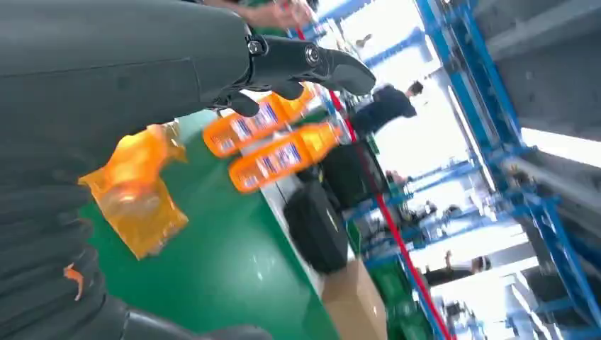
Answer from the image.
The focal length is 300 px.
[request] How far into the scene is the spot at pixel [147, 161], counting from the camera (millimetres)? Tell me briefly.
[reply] 482mm.
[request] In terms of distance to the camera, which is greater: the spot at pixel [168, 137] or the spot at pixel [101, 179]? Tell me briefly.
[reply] It would be the spot at pixel [168, 137].
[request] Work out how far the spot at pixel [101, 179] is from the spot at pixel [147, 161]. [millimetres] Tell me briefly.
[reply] I'd say 79mm.
